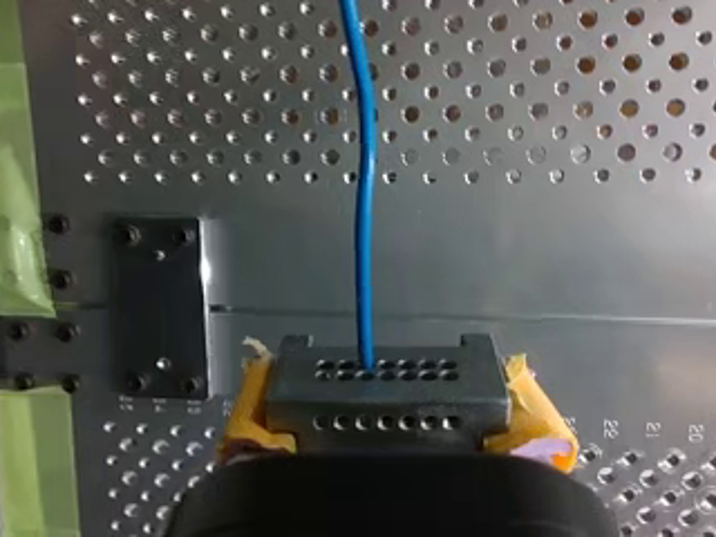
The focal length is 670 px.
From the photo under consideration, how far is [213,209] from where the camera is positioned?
353 millimetres

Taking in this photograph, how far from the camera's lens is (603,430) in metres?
0.332

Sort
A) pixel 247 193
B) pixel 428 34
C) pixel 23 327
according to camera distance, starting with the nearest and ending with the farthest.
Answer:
pixel 428 34, pixel 247 193, pixel 23 327

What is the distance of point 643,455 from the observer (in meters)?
0.330

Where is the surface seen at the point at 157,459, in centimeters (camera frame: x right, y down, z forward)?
(-11.3, 10.8, 38.2)

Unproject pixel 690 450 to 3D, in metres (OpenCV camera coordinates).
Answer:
(0.163, 0.089, 0.325)

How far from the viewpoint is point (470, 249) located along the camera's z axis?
331 mm

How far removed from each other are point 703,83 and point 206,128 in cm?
23.7

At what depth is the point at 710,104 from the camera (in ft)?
0.988

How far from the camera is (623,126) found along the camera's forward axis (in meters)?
0.309

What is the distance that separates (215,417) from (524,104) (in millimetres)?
230

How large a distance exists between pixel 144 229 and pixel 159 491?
0.150m

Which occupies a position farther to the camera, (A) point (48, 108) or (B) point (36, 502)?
(B) point (36, 502)

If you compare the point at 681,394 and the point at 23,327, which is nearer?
the point at 681,394

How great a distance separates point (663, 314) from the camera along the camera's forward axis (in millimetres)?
318

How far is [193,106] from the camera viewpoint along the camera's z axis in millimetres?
347

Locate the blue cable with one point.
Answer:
(365, 202)

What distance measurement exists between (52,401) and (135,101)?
0.575 feet
